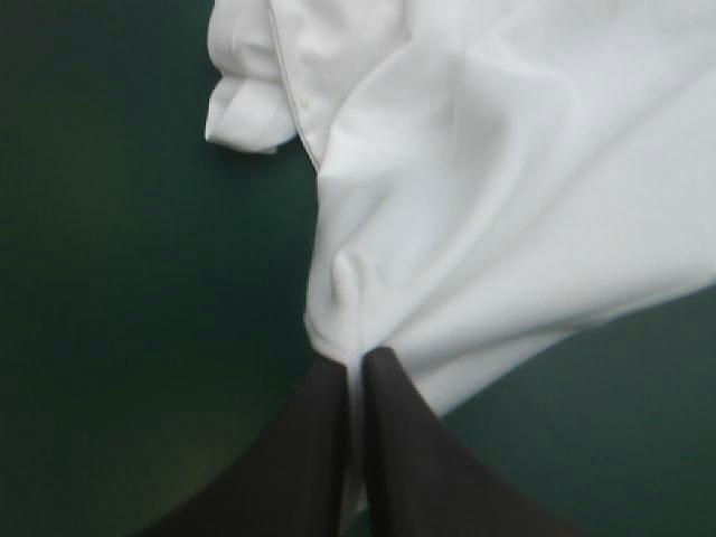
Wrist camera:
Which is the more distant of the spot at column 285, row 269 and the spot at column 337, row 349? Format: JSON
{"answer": "spot at column 285, row 269"}

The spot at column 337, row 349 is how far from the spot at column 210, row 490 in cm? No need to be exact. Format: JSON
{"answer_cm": 5}

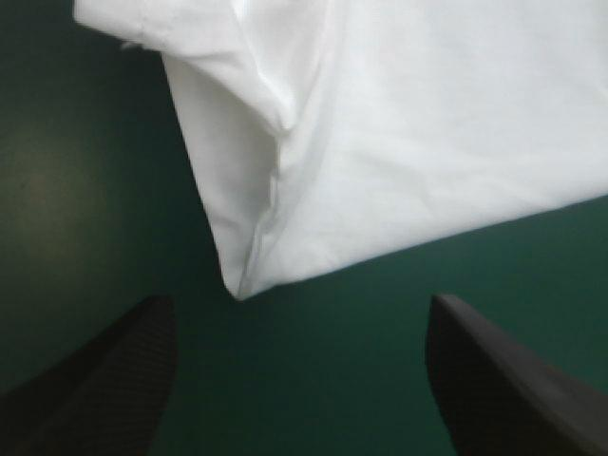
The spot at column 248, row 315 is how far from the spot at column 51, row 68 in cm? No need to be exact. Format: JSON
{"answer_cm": 11}

